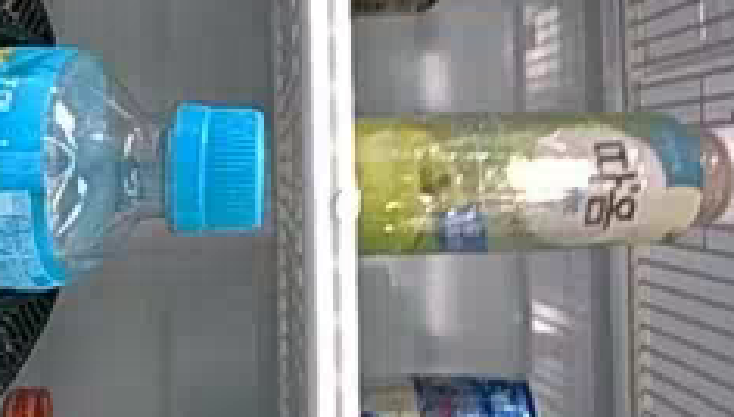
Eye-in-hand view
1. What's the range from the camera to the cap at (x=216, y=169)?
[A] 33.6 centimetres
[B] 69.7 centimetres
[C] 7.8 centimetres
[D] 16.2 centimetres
D
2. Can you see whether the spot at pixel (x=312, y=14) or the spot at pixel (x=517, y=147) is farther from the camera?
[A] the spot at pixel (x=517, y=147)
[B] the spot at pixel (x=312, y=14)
A
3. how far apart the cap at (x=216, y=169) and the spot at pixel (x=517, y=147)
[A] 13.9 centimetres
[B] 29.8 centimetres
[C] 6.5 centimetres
A
